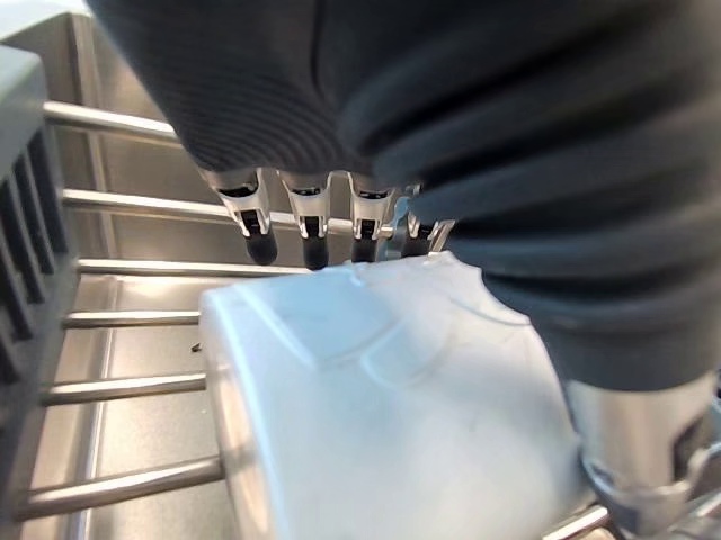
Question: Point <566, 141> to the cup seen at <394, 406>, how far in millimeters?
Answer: 65 millimeters

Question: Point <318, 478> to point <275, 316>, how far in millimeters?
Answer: 44 millimeters

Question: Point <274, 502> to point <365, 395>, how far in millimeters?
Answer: 29 millimeters

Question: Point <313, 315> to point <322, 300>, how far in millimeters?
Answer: 7 millimeters

